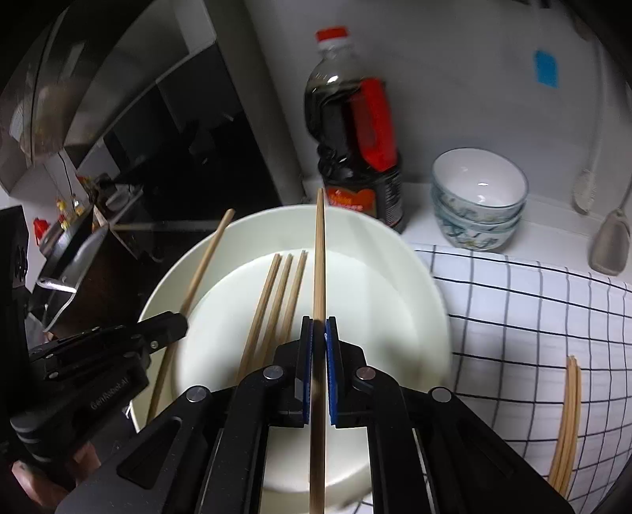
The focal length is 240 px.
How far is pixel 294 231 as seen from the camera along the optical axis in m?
0.278

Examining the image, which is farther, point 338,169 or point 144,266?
point 144,266

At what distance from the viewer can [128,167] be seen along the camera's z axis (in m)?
0.410

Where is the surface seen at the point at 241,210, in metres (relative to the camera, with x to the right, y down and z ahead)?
(-0.127, -0.100, 0.384)

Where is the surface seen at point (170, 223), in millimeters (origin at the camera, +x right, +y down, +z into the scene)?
(-352, -112, 502)

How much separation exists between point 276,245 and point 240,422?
0.251 m

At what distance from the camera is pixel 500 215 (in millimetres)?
185

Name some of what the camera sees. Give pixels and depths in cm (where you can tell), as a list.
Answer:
- dark soy sauce bottle (356,131): 21.2 cm
- checked cloth (533,316)
- round cream tray (419,277): 17.8 cm

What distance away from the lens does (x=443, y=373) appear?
0.398ft

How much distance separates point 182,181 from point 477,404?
0.531 m

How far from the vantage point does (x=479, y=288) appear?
8.60 inches

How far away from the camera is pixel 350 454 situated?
0.147 meters

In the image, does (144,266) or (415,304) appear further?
(144,266)

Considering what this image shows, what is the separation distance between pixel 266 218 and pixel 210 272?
99 millimetres

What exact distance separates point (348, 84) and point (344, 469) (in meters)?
0.328

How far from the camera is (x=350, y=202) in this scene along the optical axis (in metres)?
0.261

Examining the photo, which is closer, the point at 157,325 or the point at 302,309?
the point at 157,325

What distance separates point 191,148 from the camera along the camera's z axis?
30.9 cm
